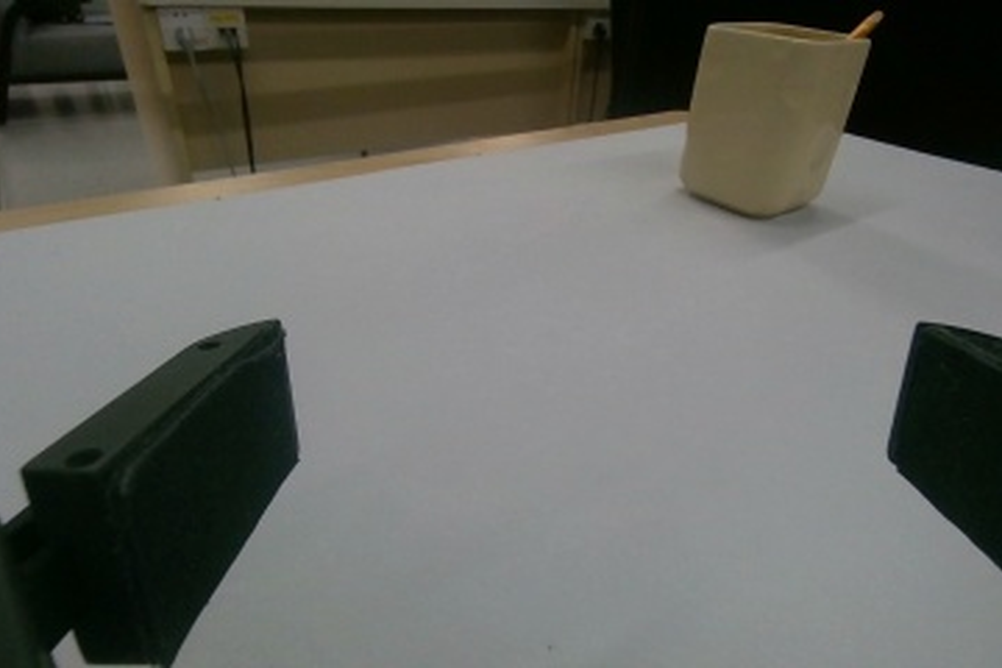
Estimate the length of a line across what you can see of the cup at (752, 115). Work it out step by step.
Real span ≈ 9.8 cm
Endpoints: (692, 103), (839, 134)
Span in the image = √((839 - 692)² + (134 - 103)²) = 150 px
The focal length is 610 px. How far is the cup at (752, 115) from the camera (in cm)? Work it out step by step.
Distance = focal length · real span / span in the image = 610 · 9.8 / 150 = 39.9 cm
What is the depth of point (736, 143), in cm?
39.2
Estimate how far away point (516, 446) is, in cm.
21.3
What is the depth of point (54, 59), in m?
2.936
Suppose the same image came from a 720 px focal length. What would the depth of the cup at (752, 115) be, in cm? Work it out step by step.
Distance = focal length · real span / span in the image = 720 · 9.8 / 150 = 47.0 cm
